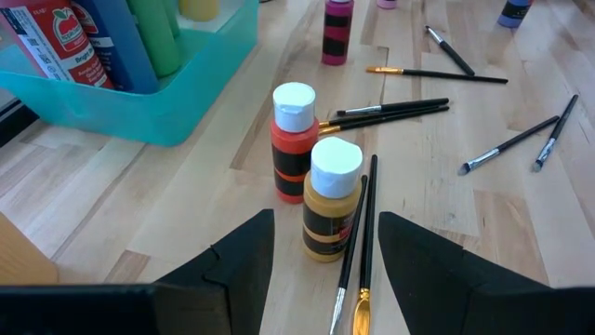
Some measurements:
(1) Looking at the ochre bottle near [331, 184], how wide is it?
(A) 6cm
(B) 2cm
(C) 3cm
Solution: (C) 3cm
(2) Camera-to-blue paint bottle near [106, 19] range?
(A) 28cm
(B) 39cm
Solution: (A) 28cm
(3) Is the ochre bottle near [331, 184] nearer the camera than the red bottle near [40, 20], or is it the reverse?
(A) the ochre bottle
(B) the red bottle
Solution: (A) the ochre bottle
